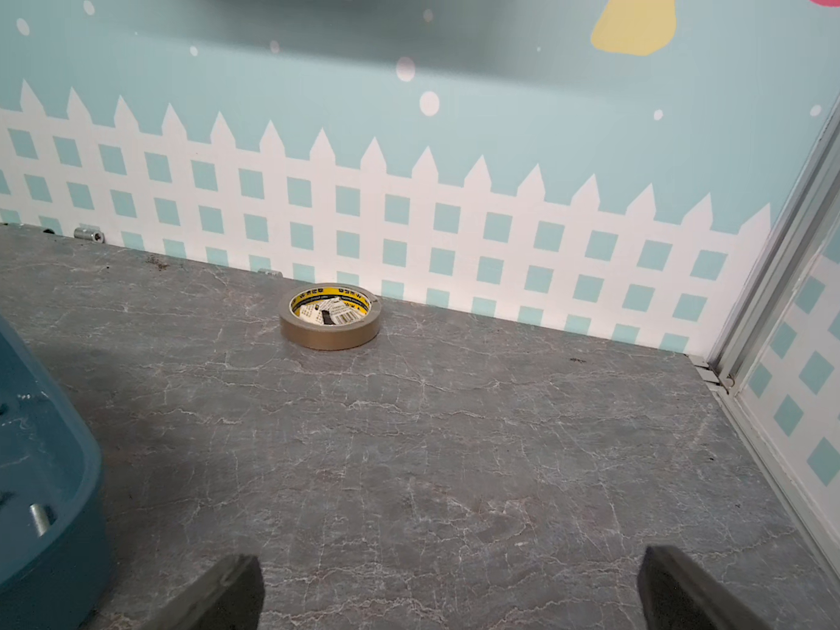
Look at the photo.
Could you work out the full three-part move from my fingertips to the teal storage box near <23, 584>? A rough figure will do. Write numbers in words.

left by fifteen centimetres / down by five centimetres / forward by three centimetres

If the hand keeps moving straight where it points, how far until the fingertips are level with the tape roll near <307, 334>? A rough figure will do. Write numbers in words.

twenty-nine centimetres

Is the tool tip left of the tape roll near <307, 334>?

no

